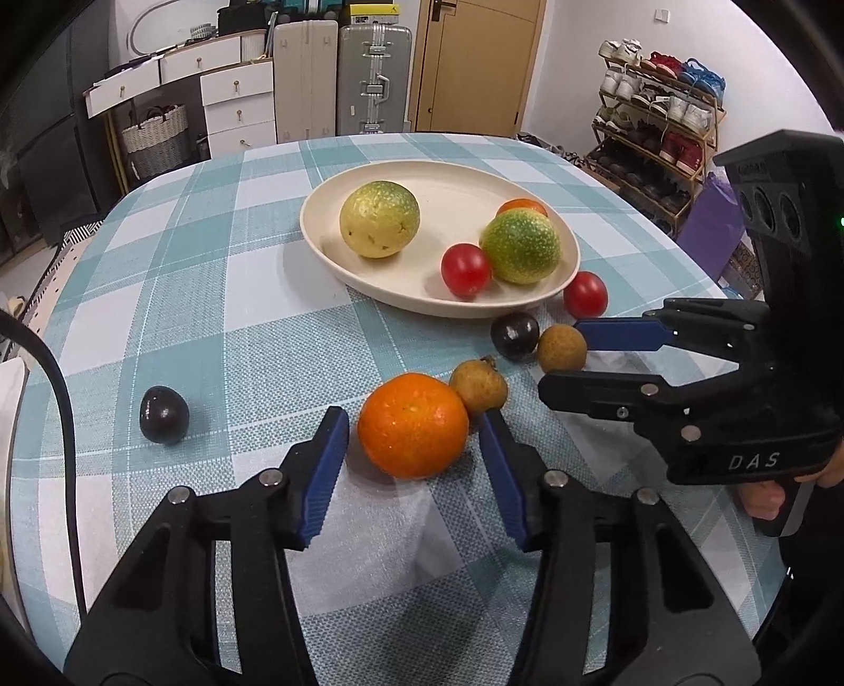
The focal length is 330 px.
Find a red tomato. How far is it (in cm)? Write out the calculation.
Location: (464, 267)
Edge pixels: (448, 249), (482, 290)
Size in pixels = √((482 − 448)² + (290 − 249)²) = 53 px
Real size ≈ 3.5 cm
Depth = focal length × real size ÷ size in pixels = 330 × 3.5 ÷ 53 = 21.8 cm
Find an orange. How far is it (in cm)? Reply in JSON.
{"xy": [414, 422], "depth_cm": 11.7}
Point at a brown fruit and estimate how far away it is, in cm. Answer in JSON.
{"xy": [560, 351], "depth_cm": 17.0}
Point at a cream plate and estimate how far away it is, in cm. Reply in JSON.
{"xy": [458, 198], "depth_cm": 31.7}
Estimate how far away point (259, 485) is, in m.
0.067
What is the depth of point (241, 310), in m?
0.201
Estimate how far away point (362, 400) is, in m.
0.168
